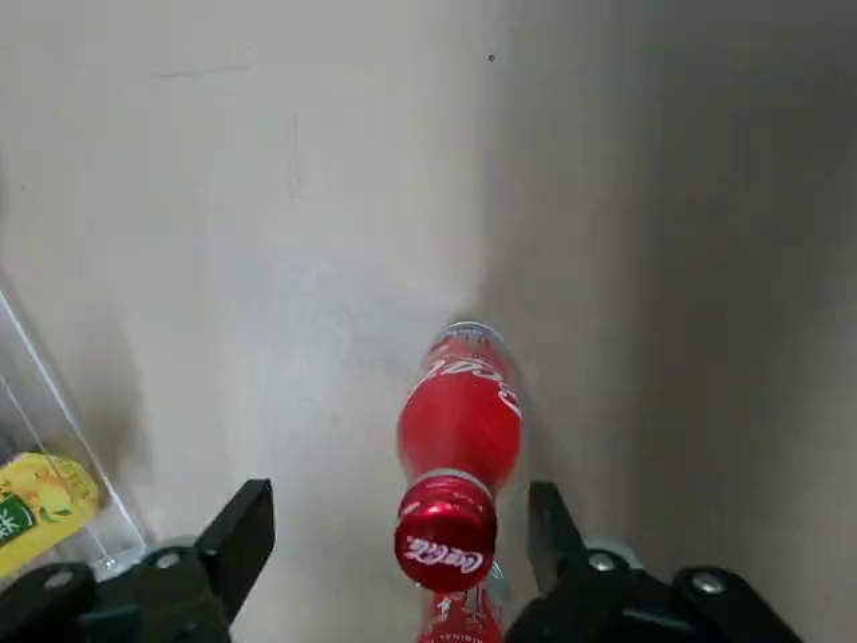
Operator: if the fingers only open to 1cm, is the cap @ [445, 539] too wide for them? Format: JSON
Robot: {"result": true}
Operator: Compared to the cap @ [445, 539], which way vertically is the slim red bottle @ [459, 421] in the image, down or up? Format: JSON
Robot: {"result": "up"}
